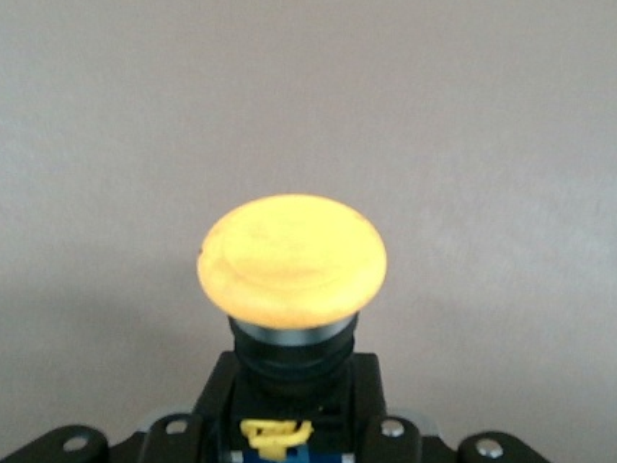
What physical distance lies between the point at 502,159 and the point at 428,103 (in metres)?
0.046

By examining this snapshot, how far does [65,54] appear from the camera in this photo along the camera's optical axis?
10.33 inches

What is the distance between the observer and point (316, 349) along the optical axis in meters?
0.115

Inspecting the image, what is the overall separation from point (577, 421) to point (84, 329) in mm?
234

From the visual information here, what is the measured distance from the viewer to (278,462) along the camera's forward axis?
0.419 ft

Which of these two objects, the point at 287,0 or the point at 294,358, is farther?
the point at 287,0

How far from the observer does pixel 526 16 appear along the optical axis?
0.897ft

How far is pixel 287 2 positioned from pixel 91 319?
175 mm

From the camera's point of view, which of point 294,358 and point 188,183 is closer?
point 294,358

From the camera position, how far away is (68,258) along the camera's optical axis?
10.17 inches

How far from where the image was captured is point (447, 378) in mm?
264

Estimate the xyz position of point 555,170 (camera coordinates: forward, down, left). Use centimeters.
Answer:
(27.1, -3.0, -12.3)

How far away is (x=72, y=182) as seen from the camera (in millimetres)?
260

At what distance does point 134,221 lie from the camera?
0.261 metres

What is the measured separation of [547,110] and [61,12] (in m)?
0.241

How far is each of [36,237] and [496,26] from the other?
24.3cm

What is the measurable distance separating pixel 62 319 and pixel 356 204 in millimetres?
143

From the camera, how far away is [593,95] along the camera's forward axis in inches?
10.76

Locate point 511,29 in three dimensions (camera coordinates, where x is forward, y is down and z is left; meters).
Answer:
(0.273, -0.102, -0.103)

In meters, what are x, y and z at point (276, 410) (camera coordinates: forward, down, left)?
(0.123, 0.038, 0.007)

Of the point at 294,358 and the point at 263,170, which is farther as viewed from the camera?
the point at 263,170
